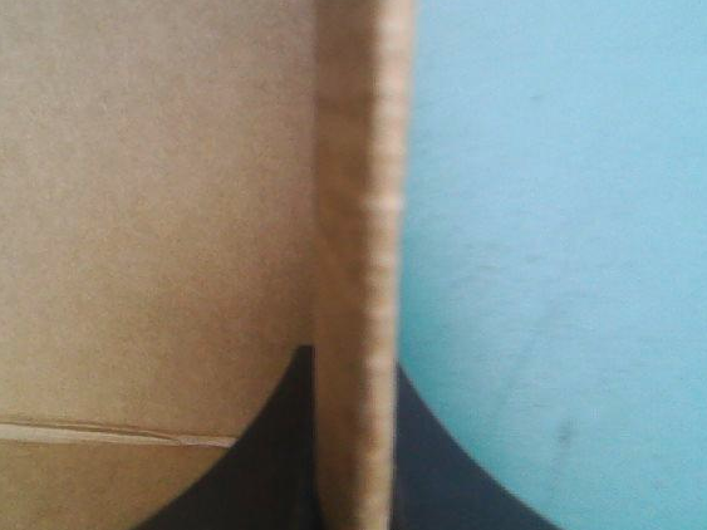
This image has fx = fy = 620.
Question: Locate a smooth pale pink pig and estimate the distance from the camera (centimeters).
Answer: no smooth pale pink pig visible

